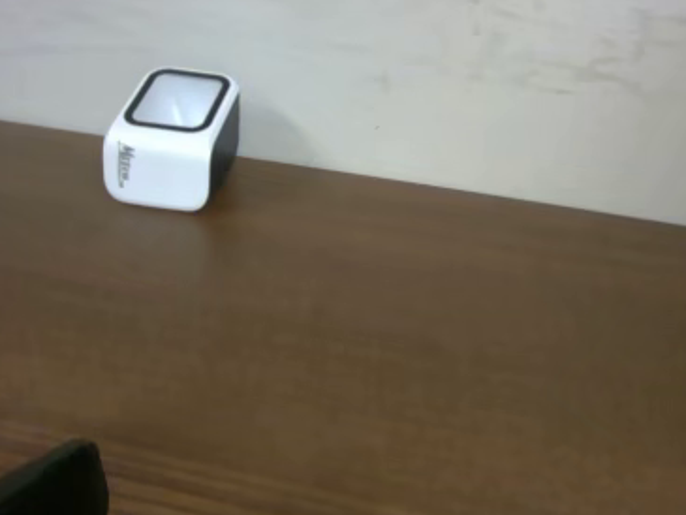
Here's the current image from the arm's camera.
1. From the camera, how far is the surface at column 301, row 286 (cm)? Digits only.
45.2
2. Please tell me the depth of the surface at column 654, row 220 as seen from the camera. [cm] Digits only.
60.7
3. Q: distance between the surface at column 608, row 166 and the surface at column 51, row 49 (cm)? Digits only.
57.4
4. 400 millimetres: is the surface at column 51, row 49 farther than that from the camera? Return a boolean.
true
